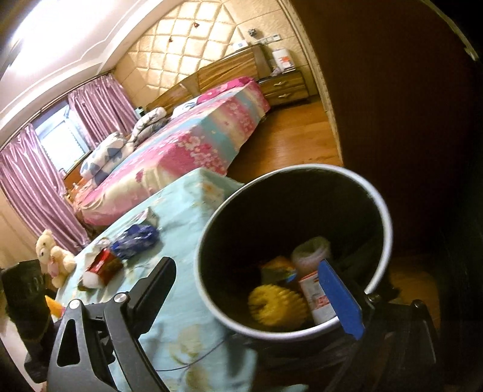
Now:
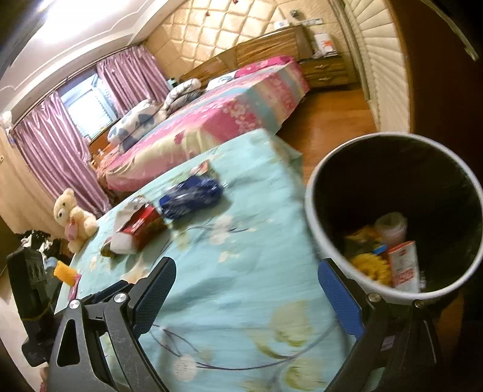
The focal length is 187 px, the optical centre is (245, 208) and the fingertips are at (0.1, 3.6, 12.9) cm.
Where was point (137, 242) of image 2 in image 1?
[101, 279]
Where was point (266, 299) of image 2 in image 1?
[177, 321]
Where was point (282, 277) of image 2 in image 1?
[187, 305]
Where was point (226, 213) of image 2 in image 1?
[158, 254]
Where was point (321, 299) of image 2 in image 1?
[211, 324]
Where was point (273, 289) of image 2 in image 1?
[181, 314]
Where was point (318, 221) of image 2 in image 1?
[200, 266]
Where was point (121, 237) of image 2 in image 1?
[89, 275]
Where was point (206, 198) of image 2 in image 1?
[144, 243]
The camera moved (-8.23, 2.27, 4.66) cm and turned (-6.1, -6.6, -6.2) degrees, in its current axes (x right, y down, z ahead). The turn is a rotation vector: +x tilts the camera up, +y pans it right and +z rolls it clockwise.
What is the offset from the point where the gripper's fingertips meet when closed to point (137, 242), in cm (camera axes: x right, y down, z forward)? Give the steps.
Same point in image 1: (101, 279)
Lens distortion: too large to triangulate
Estimated depth ≈ 24.5 cm
Right of the camera ≈ -16.3 cm
Down from the camera ≈ 5.2 cm
Offset = (right, down, depth) - fingertips = (-16.3, 5.2, 24.5) - (0.1, 3.6, 12.9) = (-16.4, 1.6, 11.6) cm
If I closed now, would that point be between the fingertips? no
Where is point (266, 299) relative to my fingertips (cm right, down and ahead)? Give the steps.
Same point in image 1: (177, 321)
Lens distortion: too large to triangulate
Estimated depth ≈ 13.7 cm
Right of the camera ≈ 1.7 cm
Down from the camera ≈ 7.4 cm
Offset = (right, down, depth) - fingertips = (1.7, 7.4, 13.7) - (0.1, 3.6, 12.9) = (1.6, 3.8, 0.8) cm
If I closed now, would that point be between the fingertips? no
